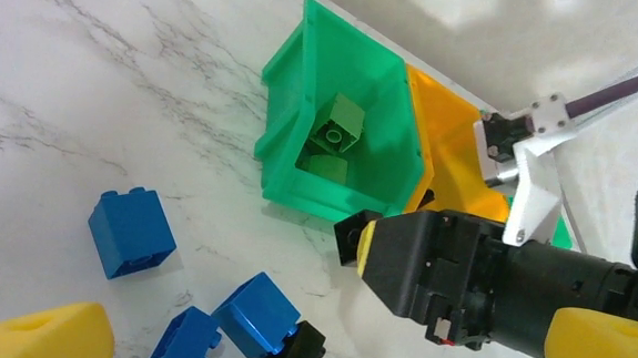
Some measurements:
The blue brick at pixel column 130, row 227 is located 7.1 inches from the end effector's fingertips.
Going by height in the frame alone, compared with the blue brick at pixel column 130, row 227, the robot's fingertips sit lower.
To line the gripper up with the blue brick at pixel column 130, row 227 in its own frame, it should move 4.3 inches to the left and 2.4 inches down.
